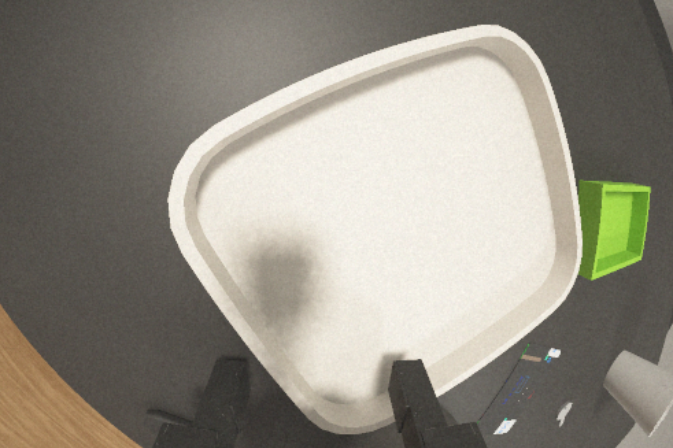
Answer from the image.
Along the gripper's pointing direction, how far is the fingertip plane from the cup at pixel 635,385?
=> 0.016 meters
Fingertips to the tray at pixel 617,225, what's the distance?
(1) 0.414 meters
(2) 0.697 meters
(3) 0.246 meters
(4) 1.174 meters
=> 3
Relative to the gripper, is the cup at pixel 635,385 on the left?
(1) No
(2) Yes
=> 1
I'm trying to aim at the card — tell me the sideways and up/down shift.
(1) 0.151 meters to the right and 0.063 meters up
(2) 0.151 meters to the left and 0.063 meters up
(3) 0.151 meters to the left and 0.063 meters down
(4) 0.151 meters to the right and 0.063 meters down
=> 4
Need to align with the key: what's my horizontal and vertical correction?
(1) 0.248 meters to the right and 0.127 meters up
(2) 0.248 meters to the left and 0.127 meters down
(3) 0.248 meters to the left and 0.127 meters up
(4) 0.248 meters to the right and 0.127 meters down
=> 4
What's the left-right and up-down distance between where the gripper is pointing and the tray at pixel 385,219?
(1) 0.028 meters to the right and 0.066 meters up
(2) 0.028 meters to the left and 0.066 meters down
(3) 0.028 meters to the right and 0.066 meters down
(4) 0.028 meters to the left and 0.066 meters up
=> 1
